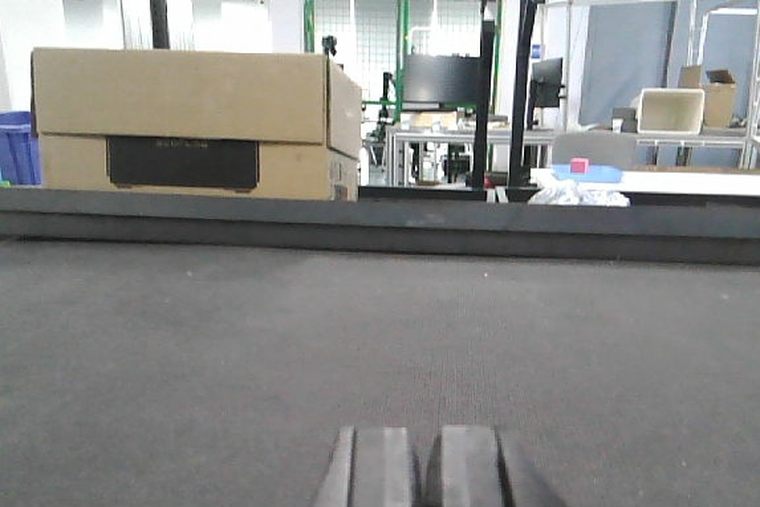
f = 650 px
In this image, the depth of the cardboard box near (253, 125) is roughly 3.2 ft.
The maximum extent of the cardboard box near (253, 125) is roughly 1.6 ft.
The span of the cardboard box near (253, 125) from edge to edge is 0.7 ft.
The depth of the large blue bin near (17, 146) is 5.2 ft.
